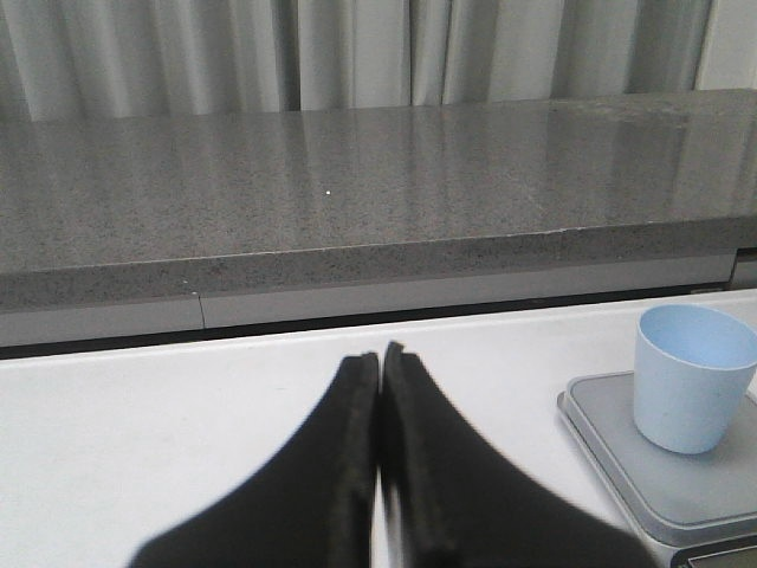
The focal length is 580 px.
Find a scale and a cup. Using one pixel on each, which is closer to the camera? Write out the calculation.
Scale: at (690, 505), depth ≈ 36.2 cm
Cup: at (694, 352), depth ≈ 40.5 cm
Depths: 36.2 < 40.5
Answer: scale
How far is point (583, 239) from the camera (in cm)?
60.0
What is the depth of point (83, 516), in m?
0.403
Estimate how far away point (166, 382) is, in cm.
52.9
